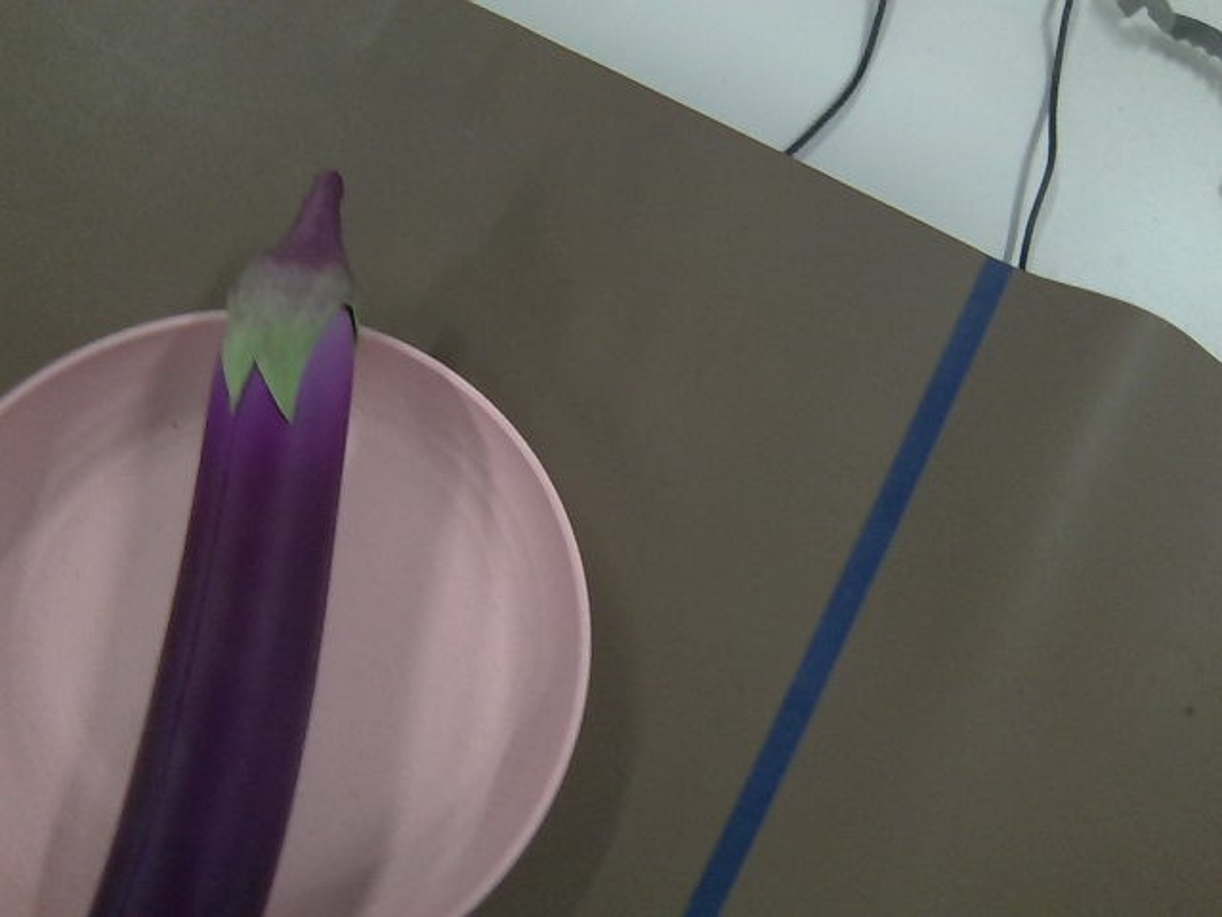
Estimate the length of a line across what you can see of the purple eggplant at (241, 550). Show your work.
True size ≈ 3.7 cm
Opposite edges: (186, 538), (330, 570)
Apparent size = √((330 − 186)² + (570 − 538)²) = 148 px
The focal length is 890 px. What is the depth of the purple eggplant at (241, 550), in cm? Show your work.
Distance from the camera = focal length × true size / apparent size = 890 × 3.7 / 148 = 22.2 cm
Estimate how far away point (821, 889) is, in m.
0.275
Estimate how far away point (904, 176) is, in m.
0.418
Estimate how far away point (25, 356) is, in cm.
28.5
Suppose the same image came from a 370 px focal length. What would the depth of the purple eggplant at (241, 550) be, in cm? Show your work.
Distance from the camera = focal length × true size / apparent size = 370 × 3.7 / 148 = 9.2 cm
